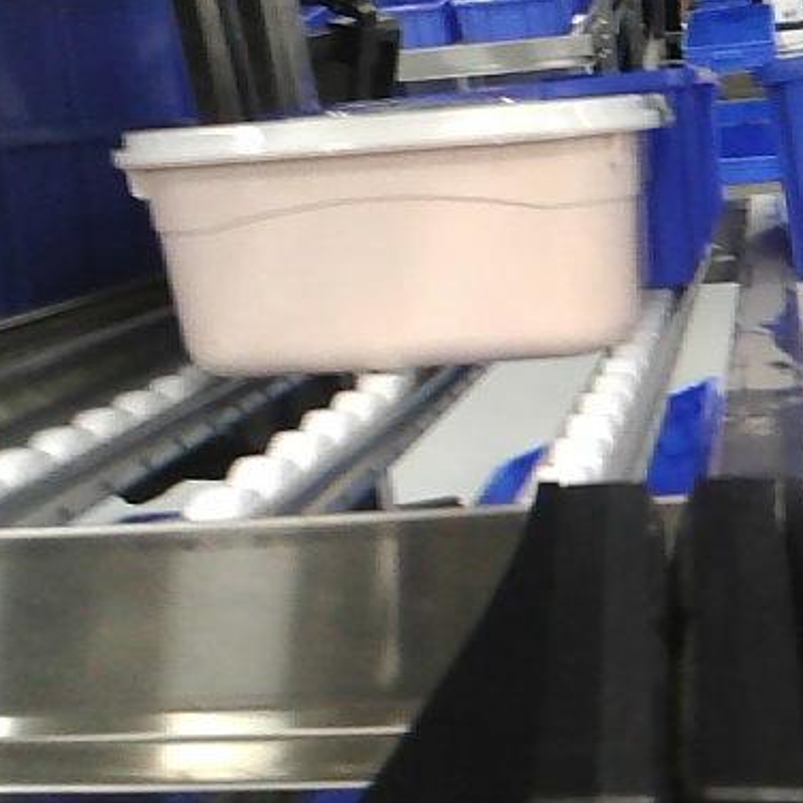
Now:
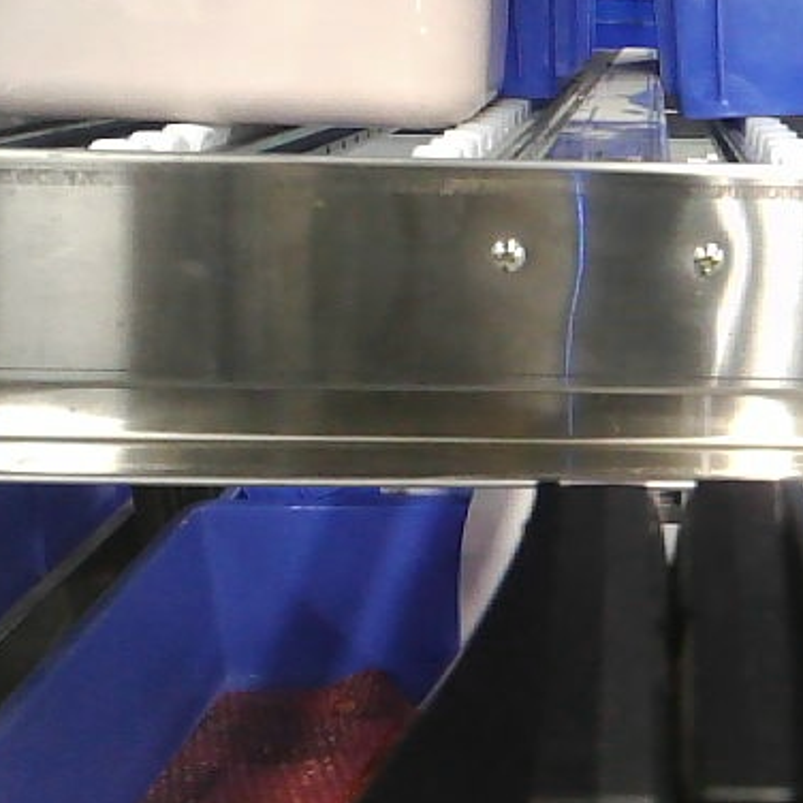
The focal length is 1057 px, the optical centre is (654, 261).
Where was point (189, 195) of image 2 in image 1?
[418, 544]
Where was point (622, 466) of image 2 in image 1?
out of view
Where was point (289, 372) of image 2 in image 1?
hidden
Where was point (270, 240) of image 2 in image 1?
[486, 576]
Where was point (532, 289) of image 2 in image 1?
hidden
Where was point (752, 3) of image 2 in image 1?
out of view
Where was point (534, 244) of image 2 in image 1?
hidden
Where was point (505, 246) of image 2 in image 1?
hidden
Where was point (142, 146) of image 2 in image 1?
[348, 416]
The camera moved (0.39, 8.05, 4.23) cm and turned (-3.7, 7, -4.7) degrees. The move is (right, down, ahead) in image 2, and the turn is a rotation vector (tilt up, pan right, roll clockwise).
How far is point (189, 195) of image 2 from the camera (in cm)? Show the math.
Match in image 1: (418, 544)
Lens distortion: small
Corrected for the turn = (418, 544) rotated by (3.7, -7, 4.7) degrees = (262, 455)
Disparity in y = 455 - 195 = 260 px
Pixels from centre = 455 - 261 = 194 px
Depth = (focal length × move down - pixels from centre × move ahead) / disparity = (1057 × 8.05 - 194 × 4.23) / 260 = (8508.85 - 820.62) / 260 = 7688.23 / 260 = 29.6 cm
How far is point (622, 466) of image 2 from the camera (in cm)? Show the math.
Match in image 1: out of view, so can't triangulate
Depth by eye ≈ 32.6 cm
